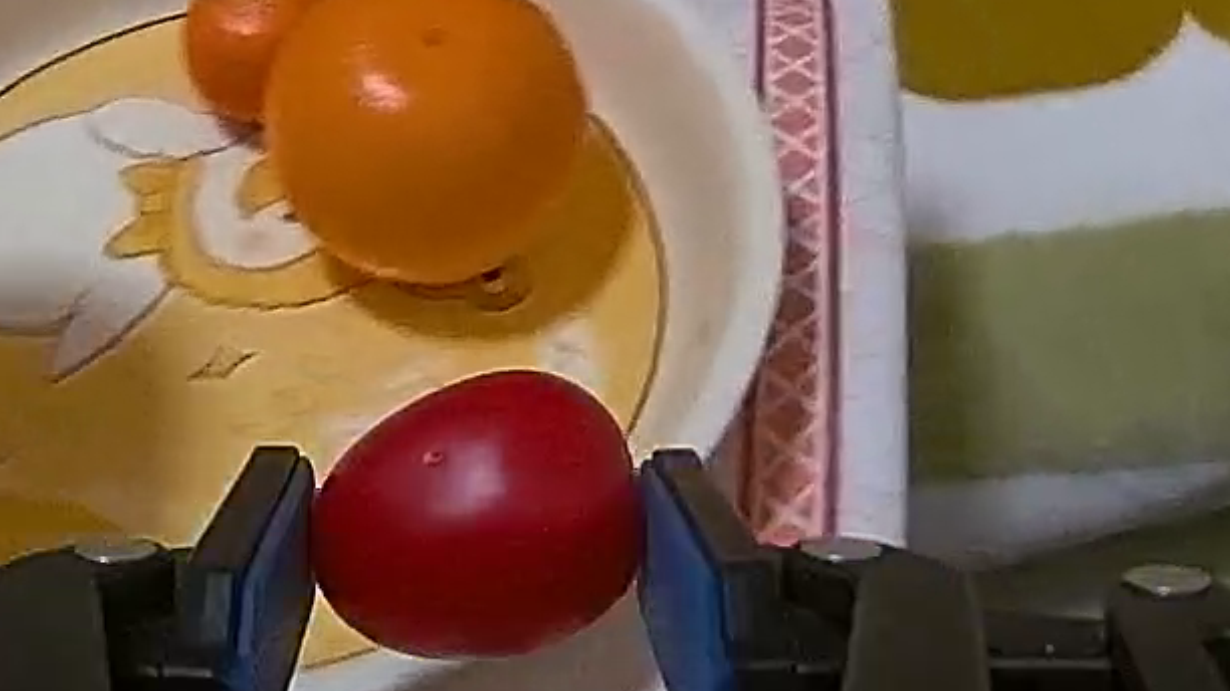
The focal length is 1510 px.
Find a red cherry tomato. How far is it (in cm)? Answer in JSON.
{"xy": [483, 521], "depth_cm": 13.0}
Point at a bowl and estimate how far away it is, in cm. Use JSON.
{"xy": [47, 330], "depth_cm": 27.7}
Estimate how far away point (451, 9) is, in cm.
26.2
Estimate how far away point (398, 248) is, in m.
0.257
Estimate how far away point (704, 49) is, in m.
0.277
